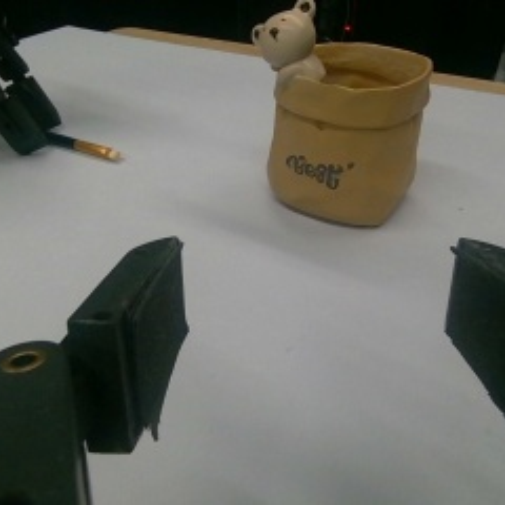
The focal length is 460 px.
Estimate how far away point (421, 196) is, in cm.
27.4
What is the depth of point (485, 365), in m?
0.088
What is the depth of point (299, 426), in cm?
16.3
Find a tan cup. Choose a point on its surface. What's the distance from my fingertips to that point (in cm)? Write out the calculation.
Where the fingertips would meet: pixel (313, 278), depth ~ 11.2 cm
Tan cup: pixel (348, 118), depth ~ 21.0 cm
Forward = object depth - fingertip depth = 21.0 - 11.2 = 9.8 cm
Right of the fingertips ~ 2.4 cm
Down from the fingertips ~ -6.8 cm
Total distance = sqrt(forward**2 + right**2 + down**2) = sqrt(9.8**2 + 2.4**2 + (-6.8)**2) = 12.2 cm
